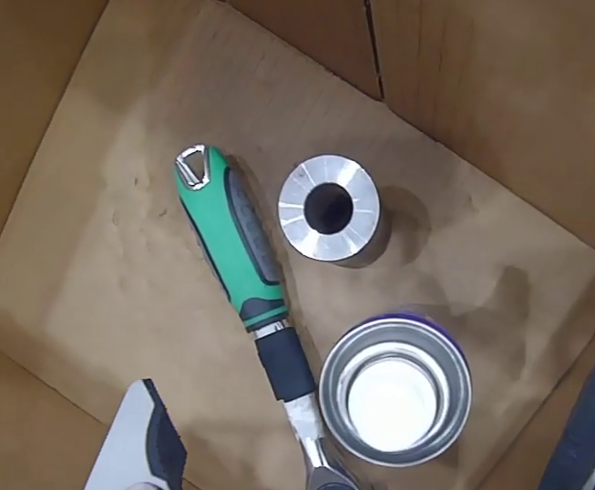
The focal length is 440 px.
Looking through the camera, the green-handled ratchet at column 237, row 239 is about 8.2 inches away.
The estimated depth of the bore at column 328, row 213 from the camera is 7.1 inches.
From the viewpoint, the spot at column 319, row 270 is farther than the spot at column 541, row 5 by approximately 5.2 inches.
